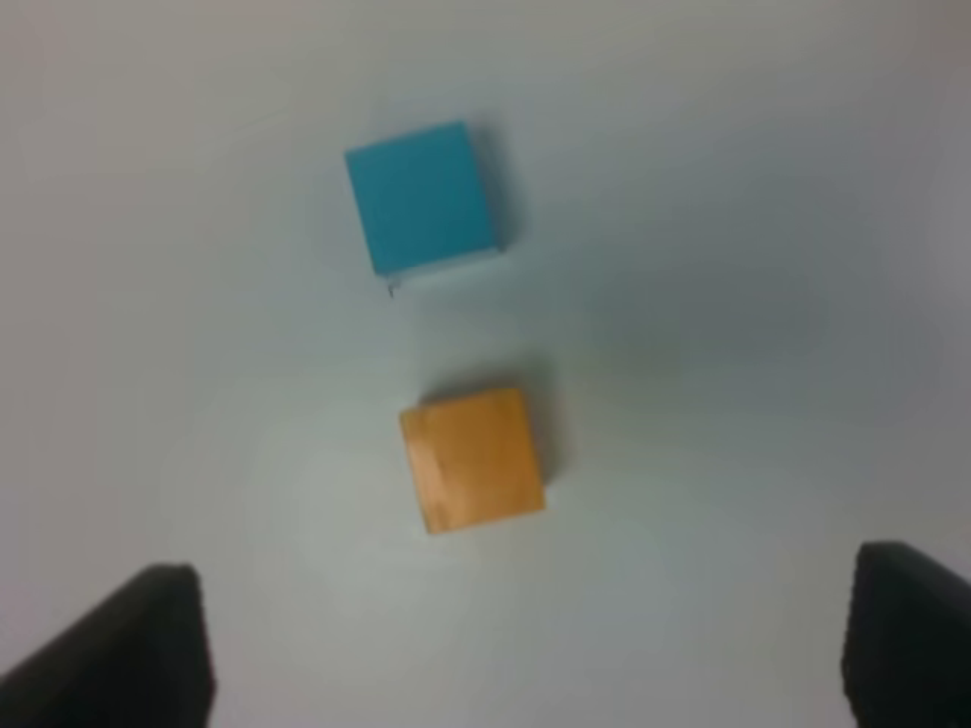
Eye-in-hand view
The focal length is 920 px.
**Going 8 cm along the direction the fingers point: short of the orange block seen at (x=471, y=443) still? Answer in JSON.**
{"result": true}

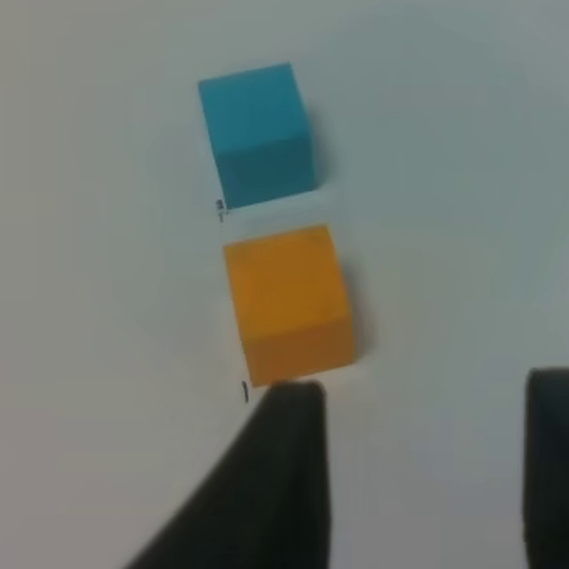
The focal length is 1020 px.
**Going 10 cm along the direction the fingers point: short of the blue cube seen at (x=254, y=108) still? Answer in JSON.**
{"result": true}

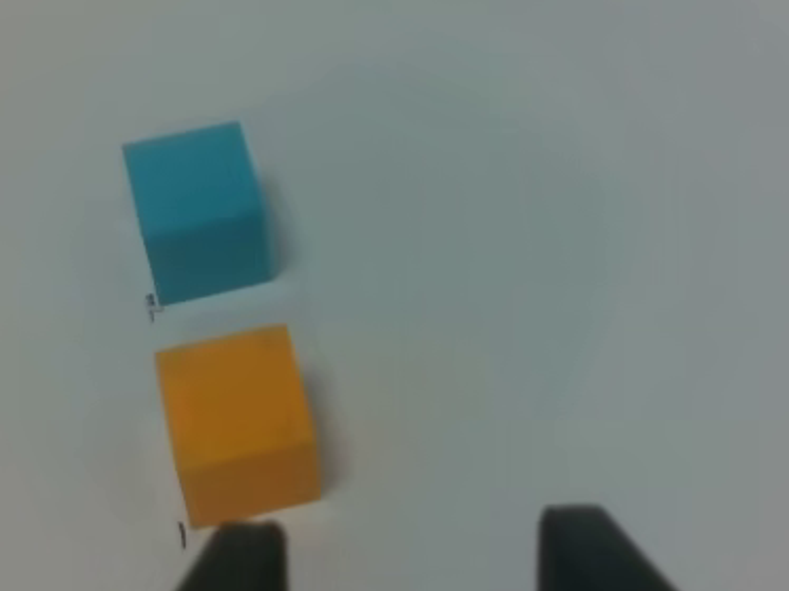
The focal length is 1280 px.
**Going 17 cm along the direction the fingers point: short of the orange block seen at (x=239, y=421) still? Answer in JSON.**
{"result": true}

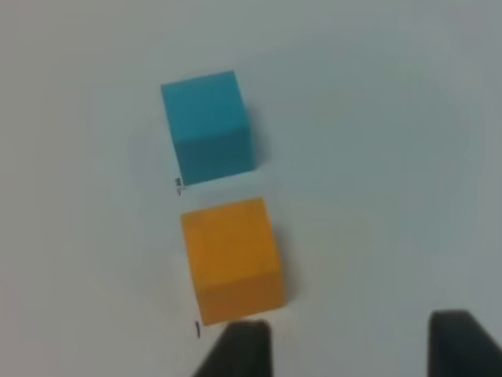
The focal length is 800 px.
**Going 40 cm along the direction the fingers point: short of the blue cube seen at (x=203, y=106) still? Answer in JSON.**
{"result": false}

